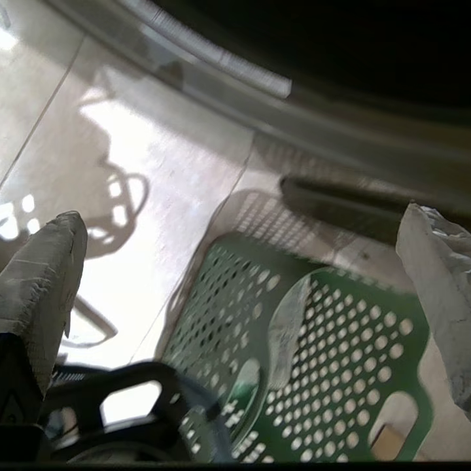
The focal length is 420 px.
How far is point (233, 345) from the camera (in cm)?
56.0
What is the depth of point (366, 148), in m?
0.384
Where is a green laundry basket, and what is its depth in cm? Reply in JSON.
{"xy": [304, 420], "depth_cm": 74.3}
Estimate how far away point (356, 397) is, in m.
0.678
